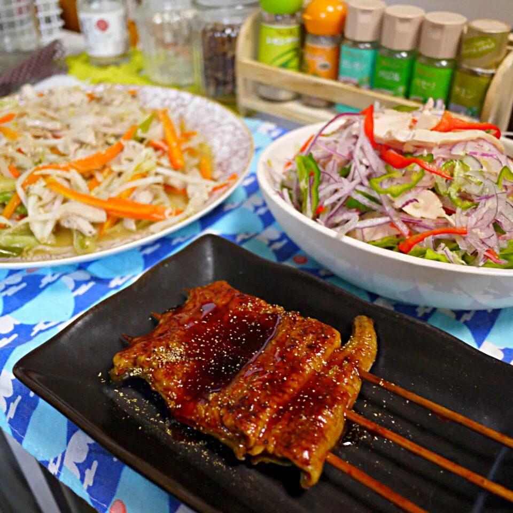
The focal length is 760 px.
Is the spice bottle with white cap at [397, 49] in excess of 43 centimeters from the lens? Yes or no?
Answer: yes
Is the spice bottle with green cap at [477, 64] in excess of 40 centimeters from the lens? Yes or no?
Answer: yes
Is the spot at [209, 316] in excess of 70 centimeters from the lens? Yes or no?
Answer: no
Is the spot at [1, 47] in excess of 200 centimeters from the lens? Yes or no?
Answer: no
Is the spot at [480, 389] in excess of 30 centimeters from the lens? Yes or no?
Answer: yes
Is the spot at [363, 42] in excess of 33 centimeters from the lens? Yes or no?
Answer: yes
